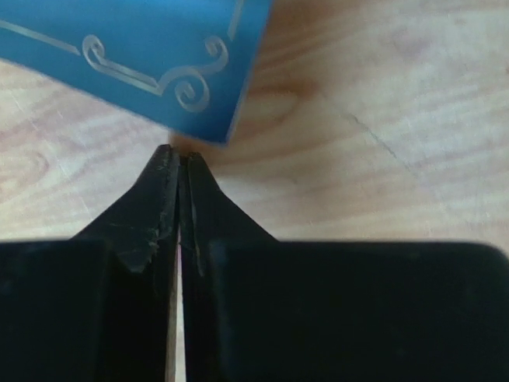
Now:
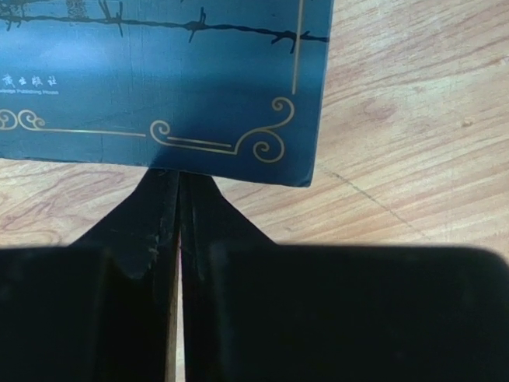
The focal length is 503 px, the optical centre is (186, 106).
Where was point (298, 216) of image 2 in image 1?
[306, 166]
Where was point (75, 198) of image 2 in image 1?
[69, 117]
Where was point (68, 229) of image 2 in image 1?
[56, 154]
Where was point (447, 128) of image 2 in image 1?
[489, 73]
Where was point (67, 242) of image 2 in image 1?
[53, 169]
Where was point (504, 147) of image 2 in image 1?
out of view
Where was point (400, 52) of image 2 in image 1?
out of view
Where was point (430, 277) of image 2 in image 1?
on the gripper
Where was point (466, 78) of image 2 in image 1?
out of view
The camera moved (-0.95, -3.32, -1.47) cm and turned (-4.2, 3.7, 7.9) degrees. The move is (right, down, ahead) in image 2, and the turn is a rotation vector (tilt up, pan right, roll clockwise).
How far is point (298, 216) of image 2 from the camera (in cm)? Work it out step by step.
In image 1: (306, 166)
Lens distortion: small
Corrected for the turn = (306, 166) rotated by (4.2, -3.7, -7.9) degrees = (276, 114)
Shift in y = 114 − 216 = -102 px
Pixels from centre = 114 − 106 = 8 px
Depth = (focal length × move down − pixels from centre × move ahead) / shift = (503 × (-3.32) − 8 × (-1.47)) / (-102) = (-1669.96 − (-11.76)) / (-102) = -1658.2 / (-102) = 16.3 cm
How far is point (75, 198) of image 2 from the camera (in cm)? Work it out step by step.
In image 1: (69, 117)
Lens distortion: small
Corrected for the turn = (69, 117) rotated by (4.2, -3.7, -7.9) degrees = (34, 99)
Shift in y = 99 − 198 = -99 px
Pixels from centre = 99 − 106 = -7 px
Depth = (focal length × move down − pixels from centre × move ahead) / shift = (503 × (-3.32) − (-7) × (-1.47)) / (-99) = (-1669.96 − 10.29) / (-99) = -1680.25 / (-99) = 17.0 cm
